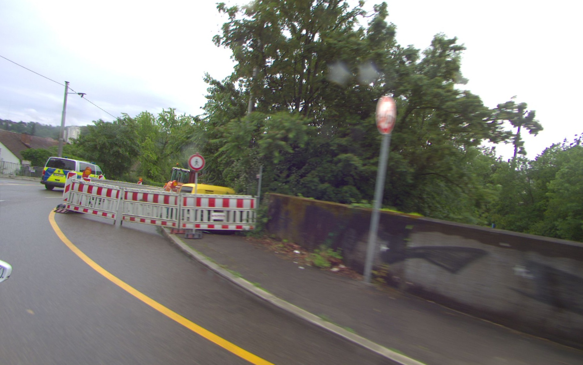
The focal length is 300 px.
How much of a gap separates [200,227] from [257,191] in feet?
6.42

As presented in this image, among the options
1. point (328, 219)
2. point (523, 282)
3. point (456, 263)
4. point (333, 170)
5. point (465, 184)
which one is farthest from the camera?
point (465, 184)

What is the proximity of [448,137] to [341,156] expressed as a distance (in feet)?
9.95

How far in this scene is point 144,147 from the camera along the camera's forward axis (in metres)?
46.0

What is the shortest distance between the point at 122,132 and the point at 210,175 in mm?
29436

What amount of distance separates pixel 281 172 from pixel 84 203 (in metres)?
6.62

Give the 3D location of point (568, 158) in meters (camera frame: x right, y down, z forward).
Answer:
(39.22, -4.35, 42.57)

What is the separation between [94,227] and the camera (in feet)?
26.9

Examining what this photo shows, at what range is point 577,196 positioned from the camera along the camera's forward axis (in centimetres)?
3278

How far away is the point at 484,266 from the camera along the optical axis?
4.17 metres

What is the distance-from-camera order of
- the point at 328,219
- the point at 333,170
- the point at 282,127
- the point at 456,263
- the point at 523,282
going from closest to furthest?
the point at 523,282
the point at 456,263
the point at 328,219
the point at 282,127
the point at 333,170

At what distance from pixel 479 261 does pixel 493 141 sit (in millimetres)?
7518

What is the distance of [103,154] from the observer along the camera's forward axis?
35.0 meters

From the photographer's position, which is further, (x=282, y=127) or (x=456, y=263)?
(x=282, y=127)

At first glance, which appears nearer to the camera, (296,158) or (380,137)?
(380,137)

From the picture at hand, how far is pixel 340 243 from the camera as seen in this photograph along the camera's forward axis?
605cm

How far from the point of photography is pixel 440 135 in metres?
8.65

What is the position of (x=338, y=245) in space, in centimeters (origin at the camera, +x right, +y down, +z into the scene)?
(92, 106, 611)

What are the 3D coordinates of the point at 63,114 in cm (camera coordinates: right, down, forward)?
(-2179, -692, 2847)

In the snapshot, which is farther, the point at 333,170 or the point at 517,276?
the point at 333,170

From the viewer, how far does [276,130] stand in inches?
325

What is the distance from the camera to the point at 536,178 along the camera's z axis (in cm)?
4681

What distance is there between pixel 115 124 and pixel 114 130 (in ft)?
2.39
